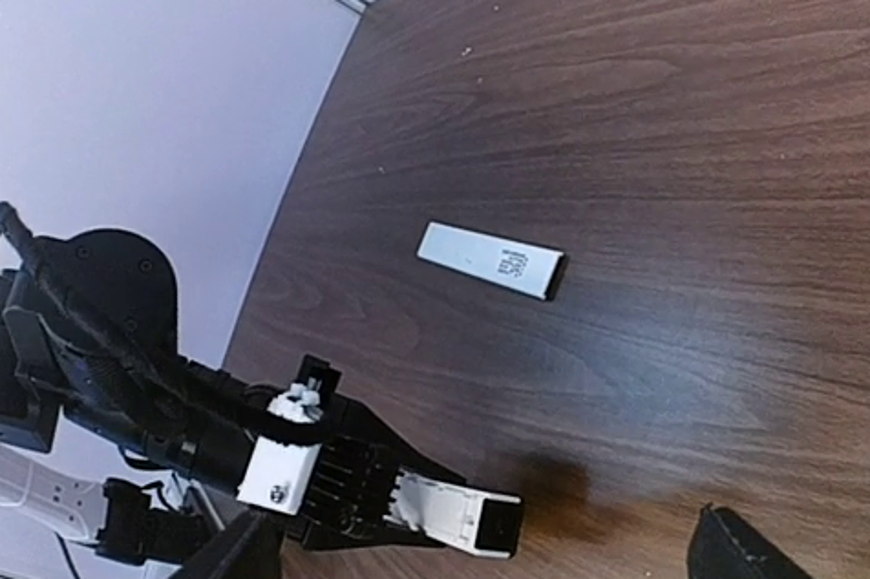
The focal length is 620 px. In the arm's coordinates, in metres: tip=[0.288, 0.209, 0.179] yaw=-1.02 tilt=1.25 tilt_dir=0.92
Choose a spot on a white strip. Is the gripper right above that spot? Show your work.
White strip: pixel (516, 267)
Where the gripper would land: (826, 552)
Offset right in the picture ≈ -0.142 m
Offset up in the picture ≈ 0.199 m
Picture right, in the arm's axes = (cos(yaw), sin(yaw)) = (cos(-1.02), sin(-1.02)) = (0.523, -0.852)
Picture up, in the arm's axes = (-sin(yaw), cos(yaw)) = (0.852, 0.523)
Move = offset right * picture right + offset up * picture up = -0.142 * (0.523, -0.852) + 0.199 * (0.852, 0.523) = (0.095, 0.225) m
New position = tip + move = (0.288, 0.209) + (0.095, 0.225) = (0.383, 0.434) m
Distance to move = sqrt(0.095^2 + 0.225^2) = 0.244 m
Lined up (within 0.02 m)? 0.244 >= 0.02, so no
